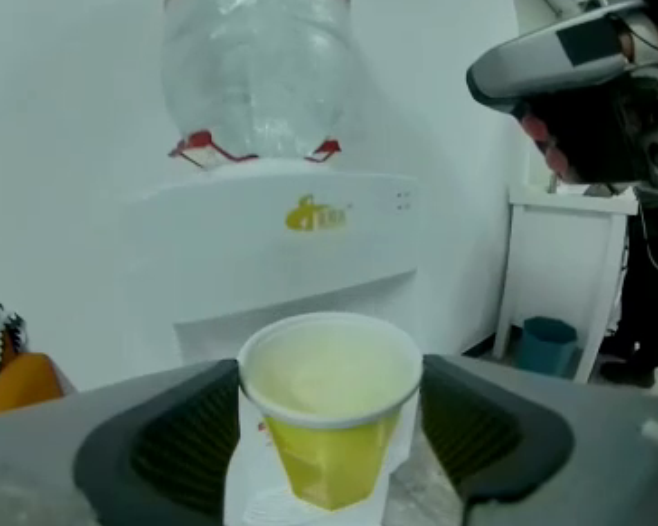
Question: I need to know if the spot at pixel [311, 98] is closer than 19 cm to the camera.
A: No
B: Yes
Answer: A: No

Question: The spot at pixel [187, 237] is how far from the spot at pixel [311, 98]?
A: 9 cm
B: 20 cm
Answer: B: 20 cm

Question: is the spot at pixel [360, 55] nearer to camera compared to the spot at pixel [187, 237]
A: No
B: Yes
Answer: A: No

